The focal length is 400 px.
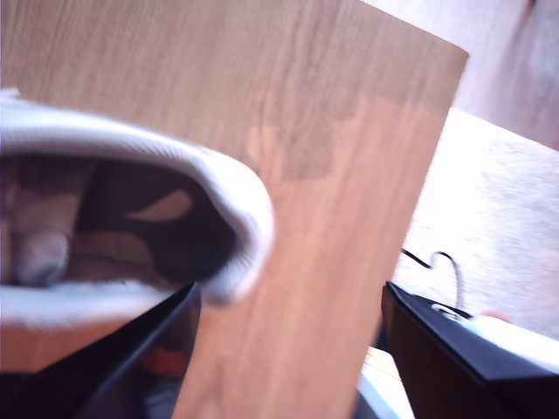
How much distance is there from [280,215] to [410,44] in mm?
139

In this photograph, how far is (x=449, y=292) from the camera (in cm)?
116.3

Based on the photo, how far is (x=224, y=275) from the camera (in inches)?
5.91

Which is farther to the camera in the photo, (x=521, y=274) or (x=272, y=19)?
(x=521, y=274)

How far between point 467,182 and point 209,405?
1.087 meters

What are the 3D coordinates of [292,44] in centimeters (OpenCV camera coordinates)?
(0.5, -10.2, 24.4)

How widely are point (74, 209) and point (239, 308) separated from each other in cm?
11.1

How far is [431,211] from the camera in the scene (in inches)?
44.65

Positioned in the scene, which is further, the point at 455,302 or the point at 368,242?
the point at 455,302

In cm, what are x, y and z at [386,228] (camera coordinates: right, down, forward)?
(6.7, 1.2, 26.2)

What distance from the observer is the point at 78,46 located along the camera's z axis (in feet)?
0.733

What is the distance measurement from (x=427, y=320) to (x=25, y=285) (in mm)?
158

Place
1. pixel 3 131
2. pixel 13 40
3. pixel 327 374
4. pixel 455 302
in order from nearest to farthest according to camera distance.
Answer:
pixel 3 131, pixel 13 40, pixel 327 374, pixel 455 302

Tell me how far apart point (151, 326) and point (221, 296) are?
50 mm

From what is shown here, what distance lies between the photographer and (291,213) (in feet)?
0.820

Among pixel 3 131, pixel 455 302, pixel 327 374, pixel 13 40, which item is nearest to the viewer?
pixel 3 131

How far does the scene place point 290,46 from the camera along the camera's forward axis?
0.800ft

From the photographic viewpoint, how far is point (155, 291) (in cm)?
17.8

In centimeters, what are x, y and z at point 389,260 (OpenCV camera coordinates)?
(6.9, 3.4, 26.4)

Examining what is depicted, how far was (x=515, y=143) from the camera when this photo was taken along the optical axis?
46.05 inches

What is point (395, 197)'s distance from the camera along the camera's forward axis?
0.859 feet

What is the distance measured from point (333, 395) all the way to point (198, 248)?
13.1 centimetres

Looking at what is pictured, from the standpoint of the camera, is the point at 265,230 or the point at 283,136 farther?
the point at 283,136
